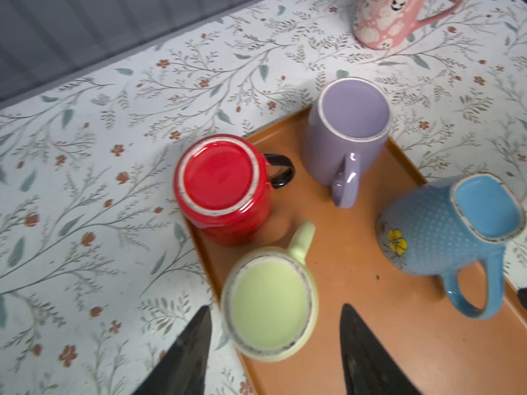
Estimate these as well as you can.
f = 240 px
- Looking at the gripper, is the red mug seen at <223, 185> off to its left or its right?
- Left
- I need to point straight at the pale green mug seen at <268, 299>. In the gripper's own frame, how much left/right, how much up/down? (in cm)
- 0.3 centimeters left, 4.5 centimeters down
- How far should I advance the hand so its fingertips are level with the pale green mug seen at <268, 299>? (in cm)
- About 4.6 centimeters
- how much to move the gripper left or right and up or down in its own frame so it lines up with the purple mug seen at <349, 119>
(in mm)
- 74 millimeters right, 36 millimeters up
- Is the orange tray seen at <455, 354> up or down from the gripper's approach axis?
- Down
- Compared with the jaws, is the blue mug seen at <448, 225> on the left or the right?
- Right
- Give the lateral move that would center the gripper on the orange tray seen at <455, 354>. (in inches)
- 7.0 inches right
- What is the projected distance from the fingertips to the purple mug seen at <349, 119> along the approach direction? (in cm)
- About 16.8 centimeters
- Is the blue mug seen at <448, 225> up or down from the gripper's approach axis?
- Down
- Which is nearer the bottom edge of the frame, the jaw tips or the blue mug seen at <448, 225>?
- The jaw tips
